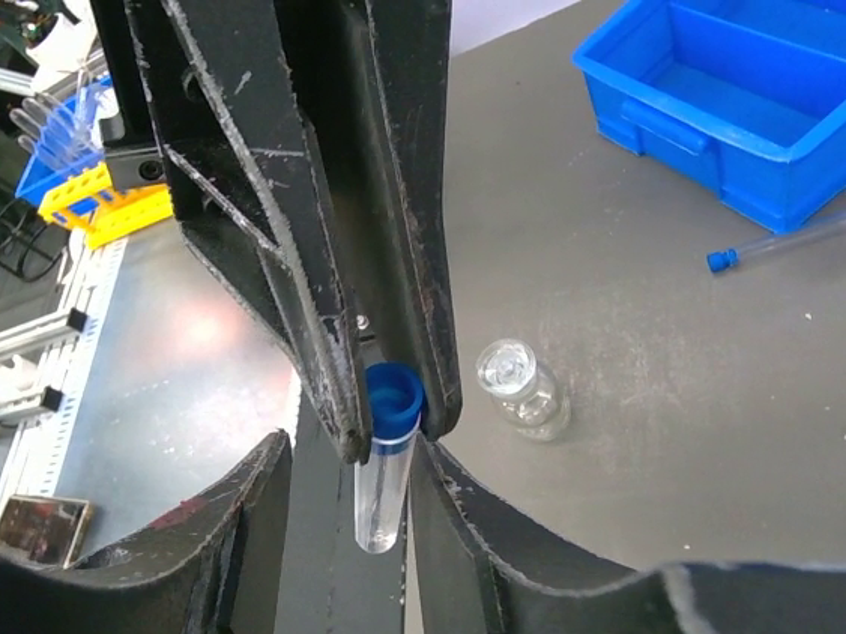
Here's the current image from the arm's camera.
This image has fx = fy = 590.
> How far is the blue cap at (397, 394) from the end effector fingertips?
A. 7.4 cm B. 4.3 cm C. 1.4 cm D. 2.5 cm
B
